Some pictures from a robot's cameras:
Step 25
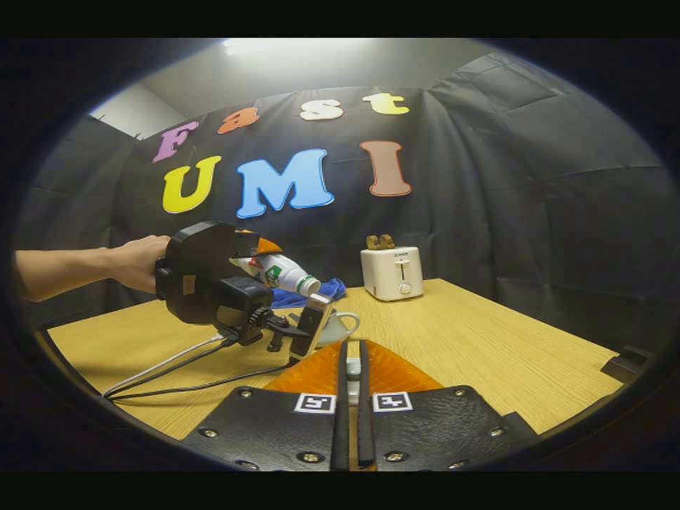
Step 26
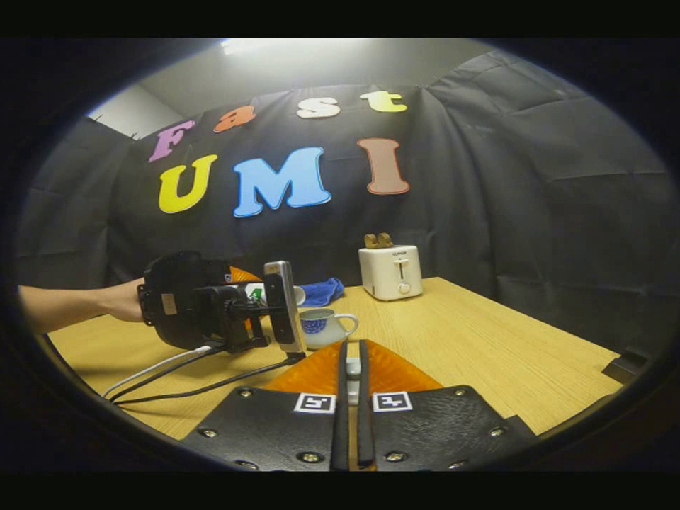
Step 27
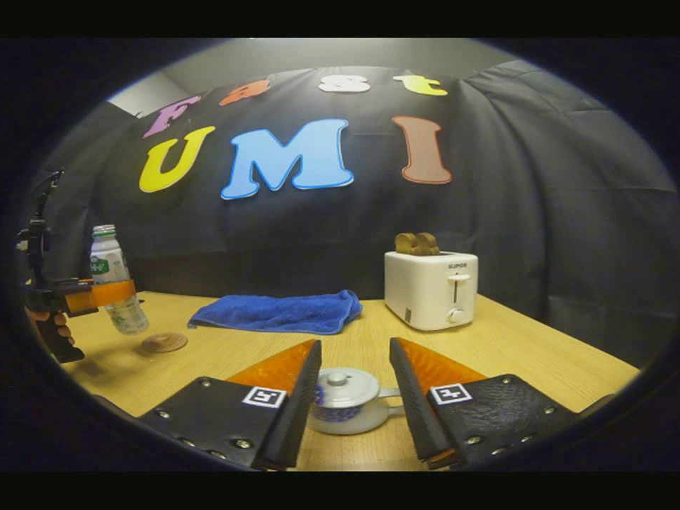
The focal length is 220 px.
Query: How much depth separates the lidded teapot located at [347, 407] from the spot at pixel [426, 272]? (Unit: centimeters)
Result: 23.2 centimeters
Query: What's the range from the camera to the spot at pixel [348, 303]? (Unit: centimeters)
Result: 48.3 centimeters
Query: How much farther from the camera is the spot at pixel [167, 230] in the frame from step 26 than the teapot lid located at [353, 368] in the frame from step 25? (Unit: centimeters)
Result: 62.2 centimeters
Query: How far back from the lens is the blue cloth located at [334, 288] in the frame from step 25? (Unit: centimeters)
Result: 67.1 centimeters
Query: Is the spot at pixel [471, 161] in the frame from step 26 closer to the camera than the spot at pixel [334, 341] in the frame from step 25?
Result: No
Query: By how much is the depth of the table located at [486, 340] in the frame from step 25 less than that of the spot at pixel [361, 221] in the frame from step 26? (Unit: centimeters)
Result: 52.5 centimeters
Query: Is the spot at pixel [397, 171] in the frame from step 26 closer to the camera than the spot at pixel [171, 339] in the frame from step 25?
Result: No
